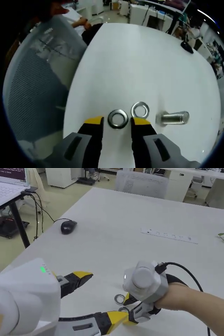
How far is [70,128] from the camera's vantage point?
111mm

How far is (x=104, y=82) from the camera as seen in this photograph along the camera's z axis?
14.9cm

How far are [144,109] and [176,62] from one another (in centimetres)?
19.9

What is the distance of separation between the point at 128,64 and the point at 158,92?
3.70 inches

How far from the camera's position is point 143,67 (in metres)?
0.16

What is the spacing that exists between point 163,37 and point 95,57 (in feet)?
1.06

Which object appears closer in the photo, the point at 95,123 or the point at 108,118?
the point at 95,123

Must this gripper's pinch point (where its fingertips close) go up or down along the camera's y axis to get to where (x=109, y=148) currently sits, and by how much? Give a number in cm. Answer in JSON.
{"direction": "down", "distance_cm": 5.3}

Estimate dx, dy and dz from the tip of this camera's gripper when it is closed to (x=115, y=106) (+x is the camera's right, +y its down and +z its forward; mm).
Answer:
(-2, -24, 5)

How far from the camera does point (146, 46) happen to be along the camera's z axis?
0.20 metres

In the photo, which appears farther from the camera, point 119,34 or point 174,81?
point 119,34

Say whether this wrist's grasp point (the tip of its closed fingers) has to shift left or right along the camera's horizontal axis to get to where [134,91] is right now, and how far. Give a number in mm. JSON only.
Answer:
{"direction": "right", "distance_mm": 34}

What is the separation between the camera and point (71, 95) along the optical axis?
5.50 inches

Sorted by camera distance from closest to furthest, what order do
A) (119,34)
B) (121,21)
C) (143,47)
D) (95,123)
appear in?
(95,123) < (143,47) < (119,34) < (121,21)

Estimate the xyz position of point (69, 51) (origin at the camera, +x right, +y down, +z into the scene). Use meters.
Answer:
(-0.137, -0.101, 0.176)

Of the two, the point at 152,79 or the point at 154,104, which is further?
the point at 152,79

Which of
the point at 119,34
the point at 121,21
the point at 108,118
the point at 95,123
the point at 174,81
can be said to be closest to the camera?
the point at 95,123

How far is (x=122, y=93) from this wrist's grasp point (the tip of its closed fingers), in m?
0.05

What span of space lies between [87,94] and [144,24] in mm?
2157

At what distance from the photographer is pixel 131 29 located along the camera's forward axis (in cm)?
24.7

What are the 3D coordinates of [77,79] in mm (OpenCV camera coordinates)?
(-83, -13, 154)

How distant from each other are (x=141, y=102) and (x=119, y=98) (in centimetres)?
4.1

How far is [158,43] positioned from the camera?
0.687ft

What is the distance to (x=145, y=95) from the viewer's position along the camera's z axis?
0.14 metres

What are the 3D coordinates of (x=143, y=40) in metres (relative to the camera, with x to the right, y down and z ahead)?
(0.101, -0.154, 0.209)

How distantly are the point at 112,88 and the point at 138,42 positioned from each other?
17.9cm

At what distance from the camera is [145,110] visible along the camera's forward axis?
125mm
